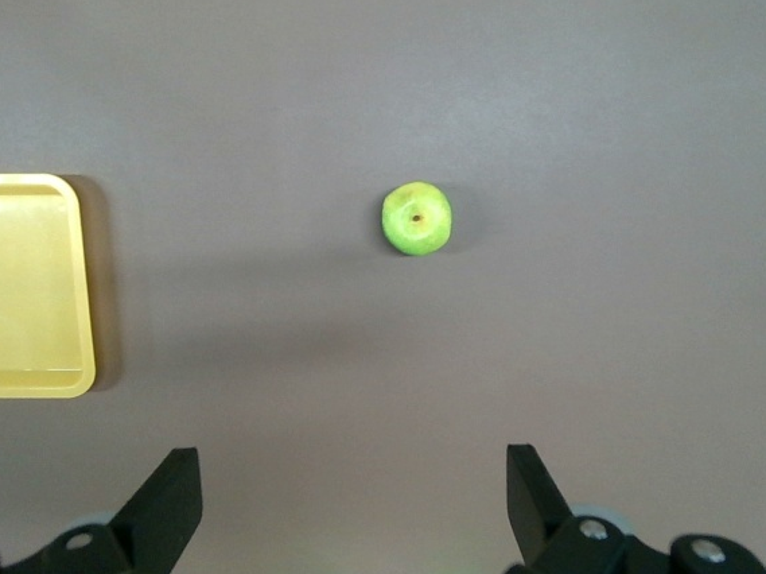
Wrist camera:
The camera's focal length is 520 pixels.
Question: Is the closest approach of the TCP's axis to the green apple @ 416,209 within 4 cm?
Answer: No.

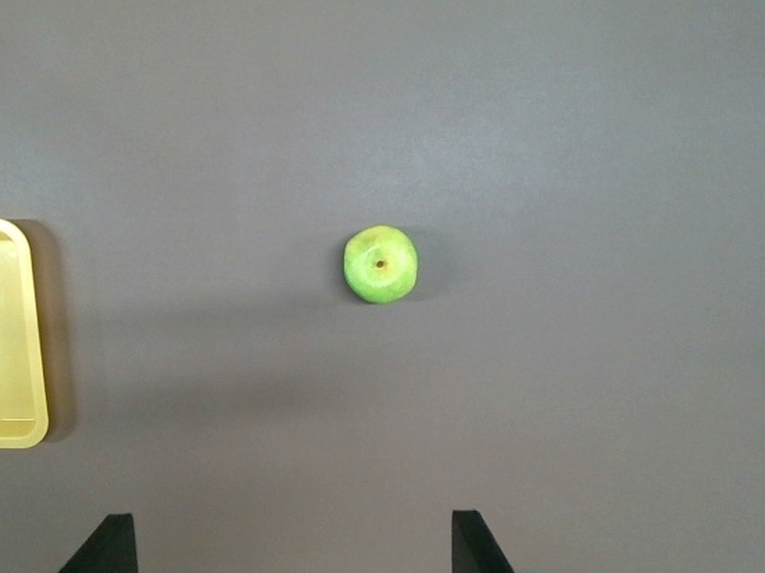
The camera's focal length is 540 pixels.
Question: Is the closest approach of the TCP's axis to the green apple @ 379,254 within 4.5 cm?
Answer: No.

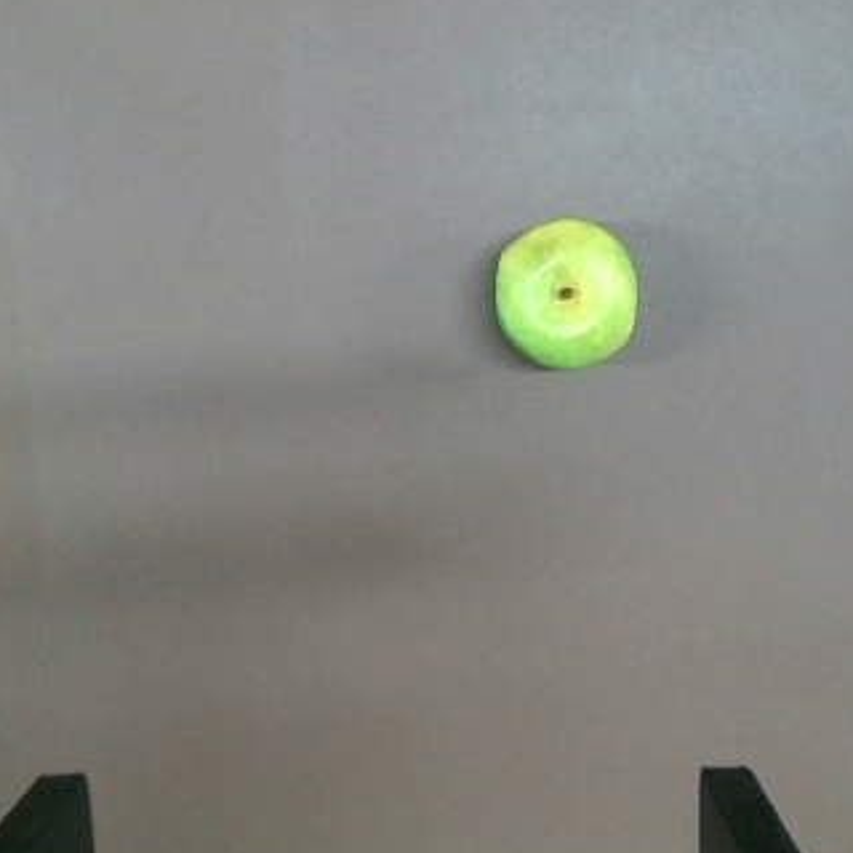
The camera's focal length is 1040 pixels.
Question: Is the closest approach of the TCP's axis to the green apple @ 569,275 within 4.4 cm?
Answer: No.

